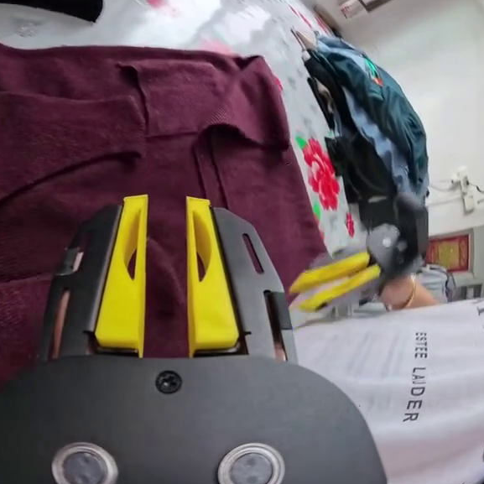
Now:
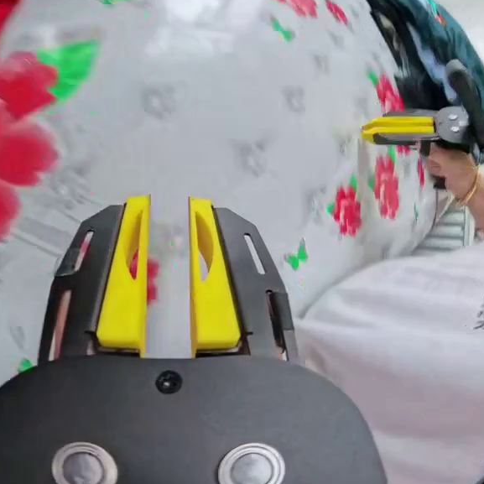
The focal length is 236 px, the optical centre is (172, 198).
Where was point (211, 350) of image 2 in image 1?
on the gripper
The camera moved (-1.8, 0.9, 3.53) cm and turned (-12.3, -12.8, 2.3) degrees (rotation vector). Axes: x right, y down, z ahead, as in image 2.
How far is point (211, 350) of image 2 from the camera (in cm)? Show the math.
In image 1: it moves with the camera, so can't triangulate
Estimated depth ≈ 6.2 cm
